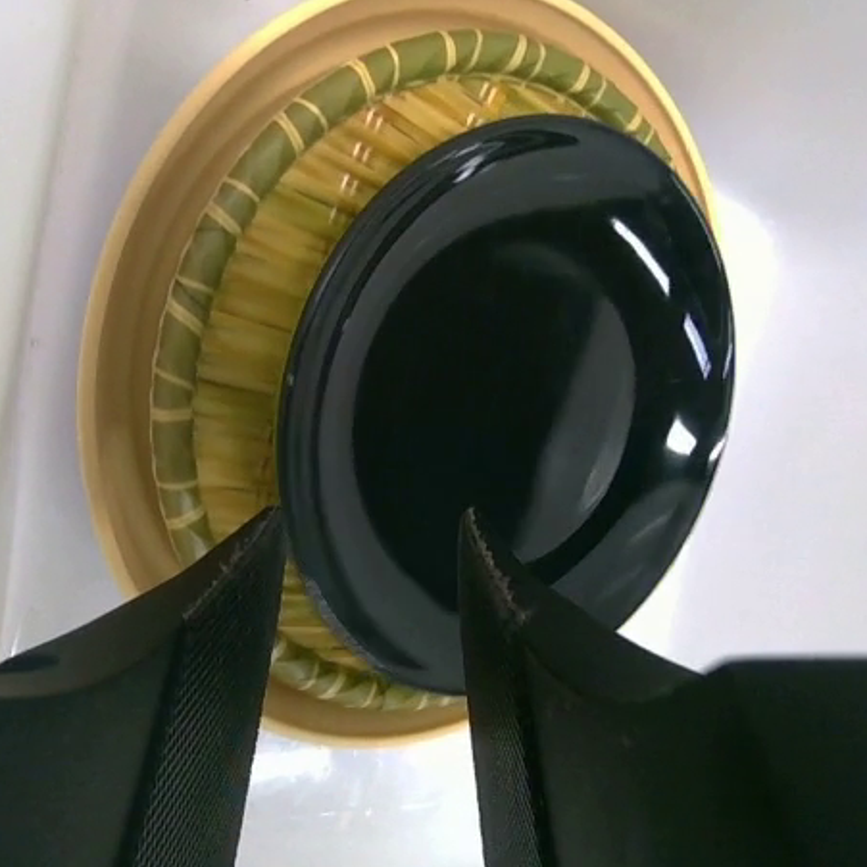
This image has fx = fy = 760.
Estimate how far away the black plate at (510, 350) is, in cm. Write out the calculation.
True size: about 14.2 cm
Edge pixels: (402, 678), (606, 126)
Apparent size = sqrt((606 - 402)^2 + (678 - 126)^2) = 588 px
Distance = focal length * true size / apparent size = 760 * 14.2 / 588 = 18.4 cm
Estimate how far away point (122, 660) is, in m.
0.075
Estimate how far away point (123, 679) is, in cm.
6.7
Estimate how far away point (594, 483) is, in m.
0.214
